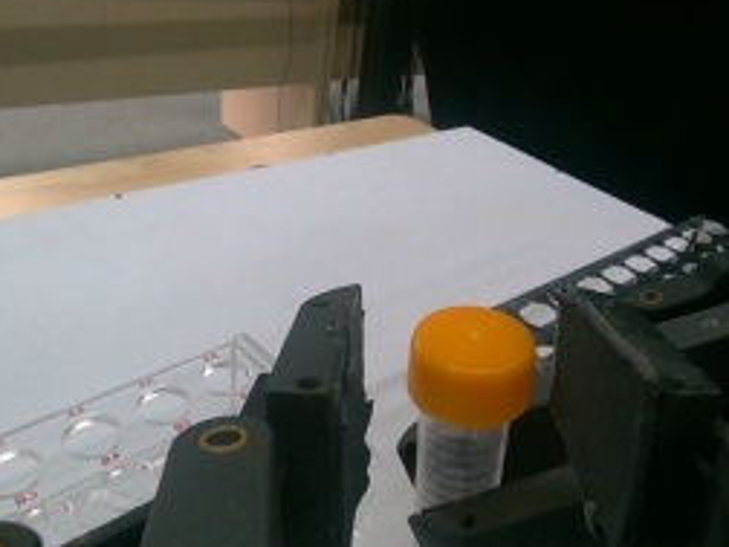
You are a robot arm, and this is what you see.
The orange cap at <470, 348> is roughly 2.0 centimeters across.
